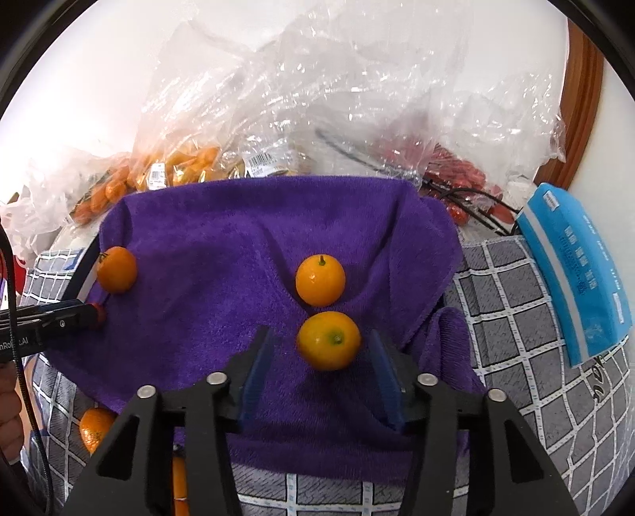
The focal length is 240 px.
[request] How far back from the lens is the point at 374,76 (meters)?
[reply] approximately 0.136 m
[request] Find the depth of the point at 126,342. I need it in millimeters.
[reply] approximately 143 mm
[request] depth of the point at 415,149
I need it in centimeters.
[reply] approximately 18.8 cm
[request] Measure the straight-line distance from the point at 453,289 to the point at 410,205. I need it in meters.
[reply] approximately 0.073 m
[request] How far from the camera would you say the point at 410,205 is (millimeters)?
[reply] approximately 178 mm
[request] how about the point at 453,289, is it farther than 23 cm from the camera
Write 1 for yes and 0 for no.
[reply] 0
